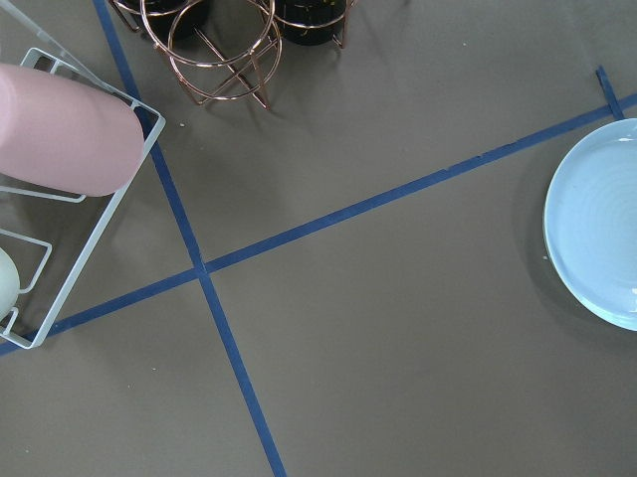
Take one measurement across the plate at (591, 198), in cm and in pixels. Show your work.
Actual size ≈ 15.0 cm
Opposite edges: (590, 134), (590, 309)
Size in pixels = 309 - 134 = 175 px
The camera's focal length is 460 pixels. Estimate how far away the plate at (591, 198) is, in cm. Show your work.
Depth = focal length × actual size / size in pixels = 460 × 15.0 / 175 = 39.4 cm
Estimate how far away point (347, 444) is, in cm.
39.4
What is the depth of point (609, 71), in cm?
41.9
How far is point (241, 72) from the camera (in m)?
0.409
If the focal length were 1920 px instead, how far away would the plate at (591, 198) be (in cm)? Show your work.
Depth = focal length × actual size / size in pixels = 1920 × 15.0 / 175 = 164.6 cm
